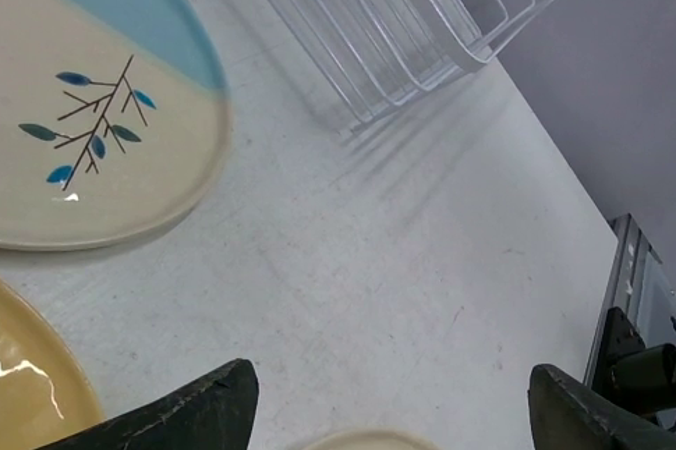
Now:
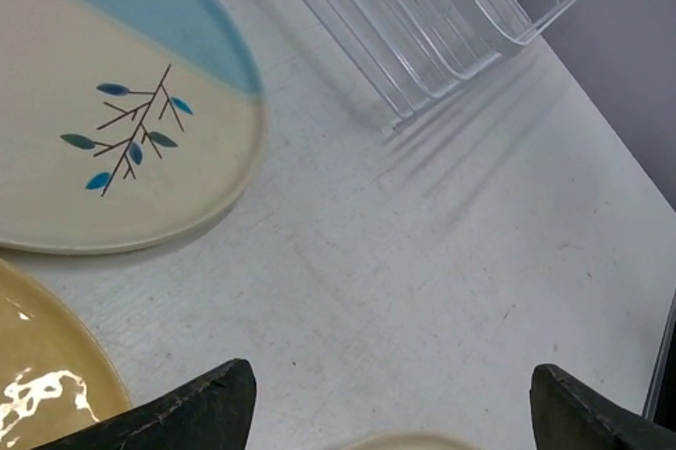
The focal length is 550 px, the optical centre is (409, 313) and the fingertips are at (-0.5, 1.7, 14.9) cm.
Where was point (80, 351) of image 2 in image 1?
[45, 351]
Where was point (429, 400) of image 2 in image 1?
[386, 398]
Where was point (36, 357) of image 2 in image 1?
[0, 357]
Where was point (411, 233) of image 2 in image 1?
[368, 235]
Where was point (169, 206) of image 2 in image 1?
[133, 203]
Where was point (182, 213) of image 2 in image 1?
[147, 210]
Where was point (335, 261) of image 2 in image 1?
[296, 261]
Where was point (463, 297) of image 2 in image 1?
[416, 298]
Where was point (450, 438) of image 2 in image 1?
[407, 435]
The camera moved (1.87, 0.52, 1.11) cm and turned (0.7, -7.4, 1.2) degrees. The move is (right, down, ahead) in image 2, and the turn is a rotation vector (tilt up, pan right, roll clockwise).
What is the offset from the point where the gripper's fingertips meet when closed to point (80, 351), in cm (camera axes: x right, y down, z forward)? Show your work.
Match in image 1: (45, 351)
Lens distortion: small
With the camera's turn undone = (45, 351) rotated by (-0.7, 7.4, -1.2) degrees = (140, 361)
Shift in x = 140 - 80 = 60 px
Pixels from centre = 140 - 409 = -269 px
Depth = (focal length × move right - pixels from centre × move ahead) / shift = (550 × 1.87 - (-269) × 1.11) / 60 = (1028.5 - (-298.59)) / 60 = 1327.09 / 60 = 22.1 cm
Right of the camera ≈ -13.4 cm
Down from the camera ≈ 1.6 cm
Offset = (right, down, depth) - fingertips = (-13.4, 1.6, 22.1) - (-0.5, 1.7, 14.9) = (-12.9, -0.1, 7.2) cm
Is that point where the fingertips would close? no
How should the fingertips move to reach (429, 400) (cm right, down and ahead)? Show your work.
Match in image 1: (386, 398)
Lens distortion: small
With the camera's turn undone = (386, 398) rotated by (-0.7, 7.4, -1.2) degrees = (459, 405)
Shift in x = 459 - 429 = 30 px
Pixels from centre = 459 - 409 = 50 px
Depth = (focal length × move right - pixels from centre × move ahead) / shift = (550 × 1.87 - 50 × 1.11) / 30 = (1028.5 - 55.5) / 30 = 973 / 30 = 32.4 cm
Right of the camera = (x - centre x) × depth / focal length = (429 - 409) × 32.4 / 550 = 1.2 cm
Down from the camera = (y - centre y) × depth / focal length = (400 - 313) × 32.4 / 550 = 5.1 cm
Offset = (right, down, depth) - fingertips = (1.2, 5.1, 32.4) - (-0.5, 1.7, 14.9) = (1.7, 3.4, 17.5) cm
Is that point where the fingertips would close? no
